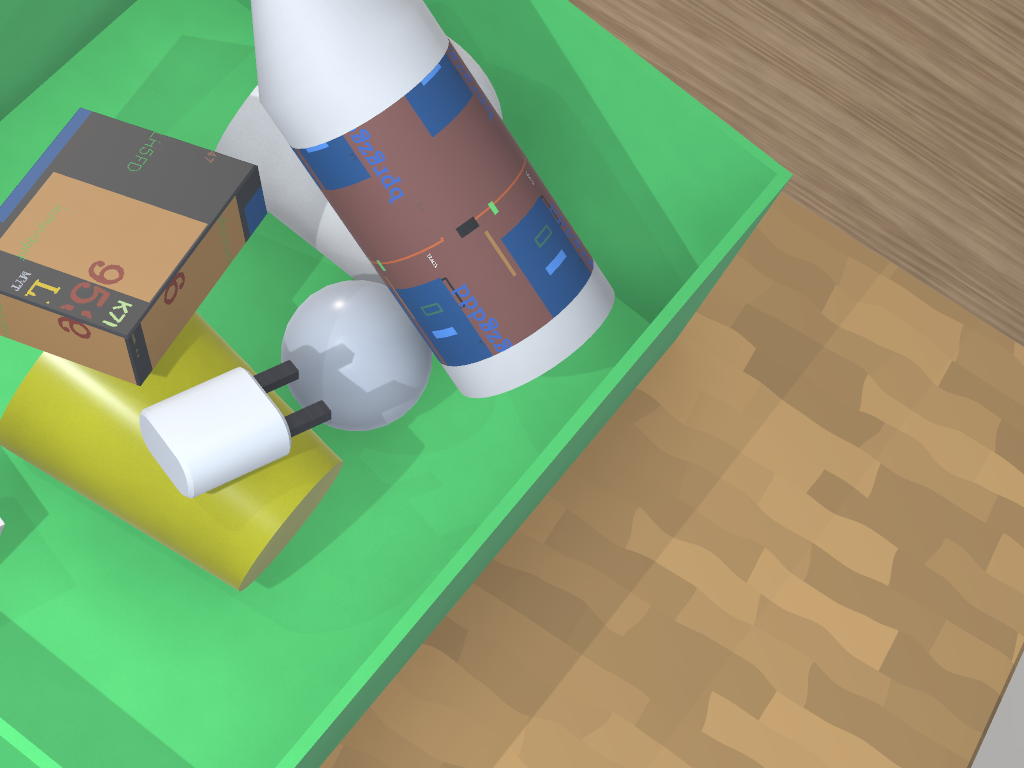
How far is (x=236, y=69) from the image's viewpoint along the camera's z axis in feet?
4.042

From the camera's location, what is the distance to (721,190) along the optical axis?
1.163m

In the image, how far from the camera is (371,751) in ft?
3.604

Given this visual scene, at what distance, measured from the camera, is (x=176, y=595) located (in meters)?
1.101

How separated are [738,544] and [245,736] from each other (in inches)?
8.88

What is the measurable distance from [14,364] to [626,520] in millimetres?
243

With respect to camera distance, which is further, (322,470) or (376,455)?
(376,455)

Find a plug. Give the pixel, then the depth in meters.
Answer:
(225, 428), 1.028 meters

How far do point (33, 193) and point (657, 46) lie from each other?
1539 millimetres

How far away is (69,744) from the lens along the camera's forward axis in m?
1.058

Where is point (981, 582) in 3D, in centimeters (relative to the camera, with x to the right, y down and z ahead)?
(18.9, 8.0, 122.7)

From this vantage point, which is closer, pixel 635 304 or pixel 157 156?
pixel 157 156

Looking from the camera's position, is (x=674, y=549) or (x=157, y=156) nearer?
(x=157, y=156)

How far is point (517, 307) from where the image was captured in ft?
3.556

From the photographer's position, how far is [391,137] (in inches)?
41.60

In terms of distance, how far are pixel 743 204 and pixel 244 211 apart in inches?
8.25

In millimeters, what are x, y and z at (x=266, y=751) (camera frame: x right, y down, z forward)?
(-87, 130, 1081)

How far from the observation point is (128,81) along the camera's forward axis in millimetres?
1211
